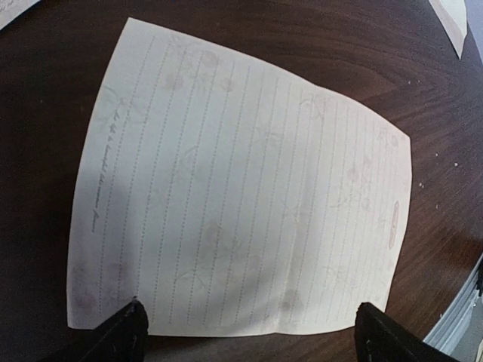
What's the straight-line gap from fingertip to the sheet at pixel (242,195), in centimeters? Close to 5.4 cm.
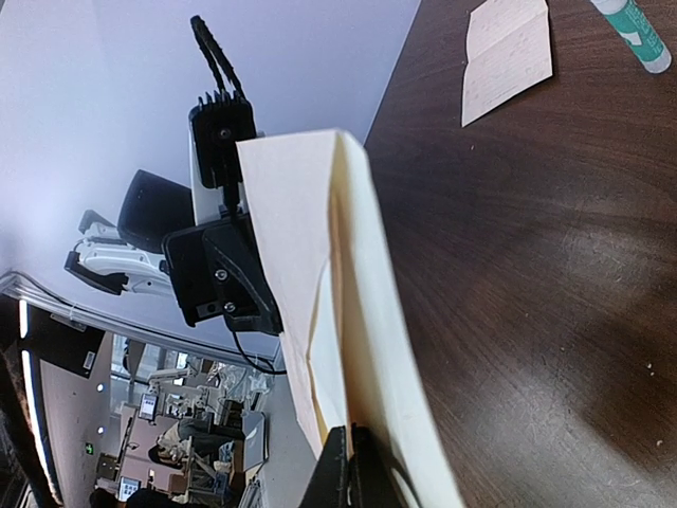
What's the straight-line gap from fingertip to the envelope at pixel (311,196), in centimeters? Close to 7.0 cm.
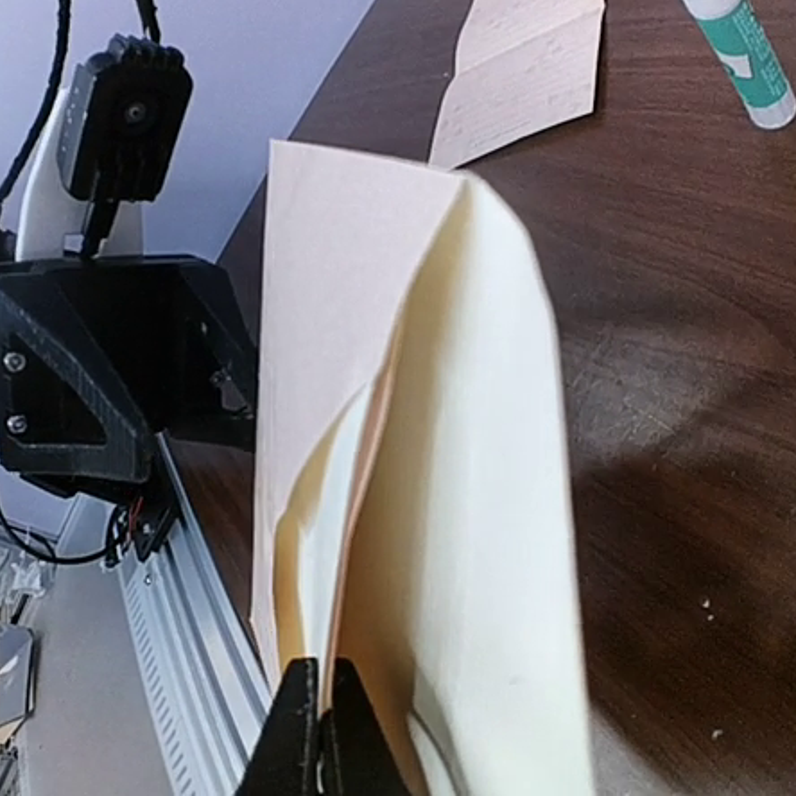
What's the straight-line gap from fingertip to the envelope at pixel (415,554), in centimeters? Close to 3.2 cm.
